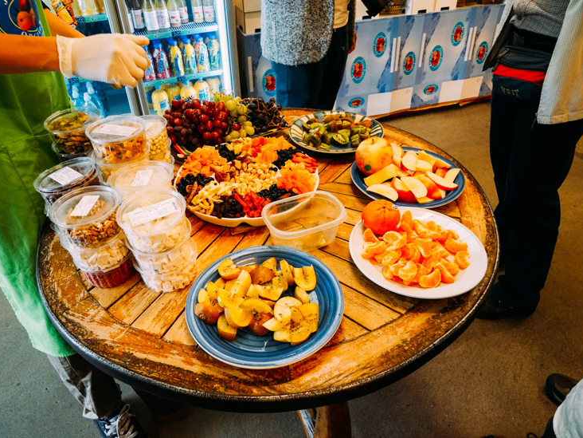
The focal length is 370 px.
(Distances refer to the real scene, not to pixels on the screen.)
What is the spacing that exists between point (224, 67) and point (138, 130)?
227 centimetres

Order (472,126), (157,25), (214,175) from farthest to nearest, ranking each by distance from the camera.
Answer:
(472,126), (157,25), (214,175)

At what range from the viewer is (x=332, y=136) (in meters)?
1.60

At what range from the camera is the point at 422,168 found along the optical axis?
4.57 ft

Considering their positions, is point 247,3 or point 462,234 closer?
point 462,234

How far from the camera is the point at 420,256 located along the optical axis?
3.35ft

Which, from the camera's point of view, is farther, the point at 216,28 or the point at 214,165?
the point at 216,28

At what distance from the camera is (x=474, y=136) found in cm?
383

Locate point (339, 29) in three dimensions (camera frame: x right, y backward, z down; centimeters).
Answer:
(29, -227, -115)

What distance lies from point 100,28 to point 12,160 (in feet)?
7.91

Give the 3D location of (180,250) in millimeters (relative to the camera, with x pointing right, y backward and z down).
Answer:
(-294, -976, 84)

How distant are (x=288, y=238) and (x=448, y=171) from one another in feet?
2.31

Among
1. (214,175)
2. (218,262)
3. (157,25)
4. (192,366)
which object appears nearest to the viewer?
(192,366)

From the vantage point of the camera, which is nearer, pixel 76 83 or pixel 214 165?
pixel 214 165

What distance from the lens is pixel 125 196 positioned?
107 cm

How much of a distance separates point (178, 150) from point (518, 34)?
4.94 feet

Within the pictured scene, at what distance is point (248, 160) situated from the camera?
4.73ft

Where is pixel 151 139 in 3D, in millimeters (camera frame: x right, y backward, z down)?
(-502, -1325, -286)

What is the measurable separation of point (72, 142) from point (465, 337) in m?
2.01

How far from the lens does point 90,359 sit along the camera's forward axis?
2.86 feet

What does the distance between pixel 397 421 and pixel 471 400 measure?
0.37 m

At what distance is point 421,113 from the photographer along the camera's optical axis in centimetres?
429

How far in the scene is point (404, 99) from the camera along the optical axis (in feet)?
13.3
